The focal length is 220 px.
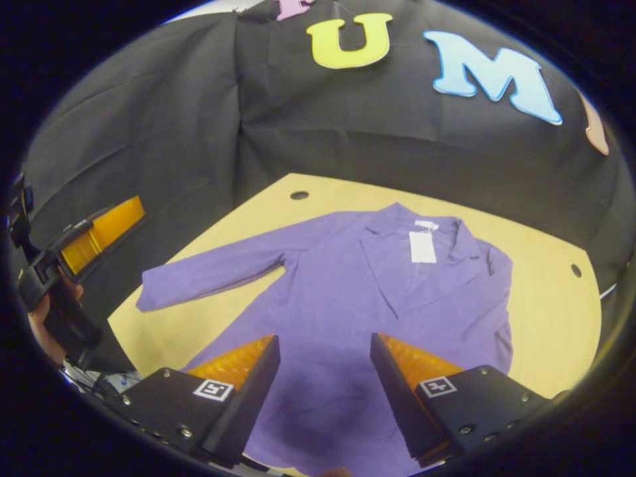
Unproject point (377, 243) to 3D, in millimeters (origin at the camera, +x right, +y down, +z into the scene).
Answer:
(114, 10, 392)

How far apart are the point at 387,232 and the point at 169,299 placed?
444 millimetres

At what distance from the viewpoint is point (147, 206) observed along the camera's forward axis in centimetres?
62.8

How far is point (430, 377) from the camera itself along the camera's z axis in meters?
0.07

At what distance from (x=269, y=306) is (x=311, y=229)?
0.20 meters

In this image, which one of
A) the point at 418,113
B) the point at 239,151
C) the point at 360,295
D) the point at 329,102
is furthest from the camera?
the point at 239,151

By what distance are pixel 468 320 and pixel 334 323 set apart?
0.599 ft

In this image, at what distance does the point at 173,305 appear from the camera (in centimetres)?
29.6

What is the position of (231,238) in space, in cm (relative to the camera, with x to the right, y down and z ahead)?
(-19.3, -0.2, 44.7)

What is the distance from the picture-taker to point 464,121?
1.178ft

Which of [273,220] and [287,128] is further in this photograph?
[287,128]

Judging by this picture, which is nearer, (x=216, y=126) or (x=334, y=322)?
(x=334, y=322)

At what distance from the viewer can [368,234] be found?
416mm

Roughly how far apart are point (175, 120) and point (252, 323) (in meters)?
0.83

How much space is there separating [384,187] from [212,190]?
71.9cm

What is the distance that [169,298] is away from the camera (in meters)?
0.30

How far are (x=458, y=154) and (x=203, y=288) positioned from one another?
0.67m

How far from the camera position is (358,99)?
493mm

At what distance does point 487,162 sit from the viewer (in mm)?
384

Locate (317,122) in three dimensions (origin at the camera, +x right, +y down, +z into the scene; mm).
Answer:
(-5, -438, 614)

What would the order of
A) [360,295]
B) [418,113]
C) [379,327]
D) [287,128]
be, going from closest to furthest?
1. [379,327]
2. [360,295]
3. [418,113]
4. [287,128]

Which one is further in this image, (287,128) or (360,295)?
(287,128)

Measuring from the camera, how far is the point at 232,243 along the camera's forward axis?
1.369 feet
